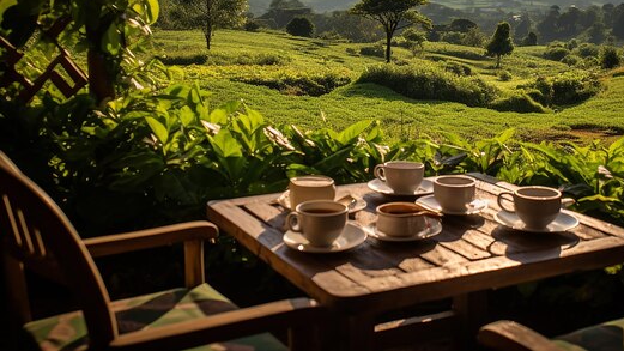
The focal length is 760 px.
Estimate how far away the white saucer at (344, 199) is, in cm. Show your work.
Edge pixels: (276, 199), (366, 203)
Actual size ≈ 20.3 cm
Apparent size = sqrt((366 - 276)^2 + (203 - 199)^2) = 90 px
Distance = focal length * actual size / apparent size = 760 * 20.3 / 90 = 171.4 cm
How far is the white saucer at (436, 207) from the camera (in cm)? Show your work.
Edge pixels: (415, 201), (487, 208)
Actual size ≈ 15.9 cm
Apparent size = sqrt((487 - 415)^2 + (208 - 201)^2) = 72 px
Distance = focal length * actual size / apparent size = 760 * 15.9 / 72 = 167.8 cm
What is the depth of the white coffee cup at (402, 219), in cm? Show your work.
Edge pixels: (375, 213), (429, 213)
Actual size ≈ 10.3 cm
Apparent size = 429 - 375 = 54 px
Distance = focal length * actual size / apparent size = 760 * 10.3 / 54 = 145.0 cm
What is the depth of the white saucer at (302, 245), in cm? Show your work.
Edge pixels: (285, 245), (367, 234)
Actual size ≈ 15.6 cm
Apparent size = sqrt((367 - 285)^2 + (245 - 234)^2) = 83 px
Distance = focal length * actual size / apparent size = 760 * 15.6 / 83 = 142.8 cm
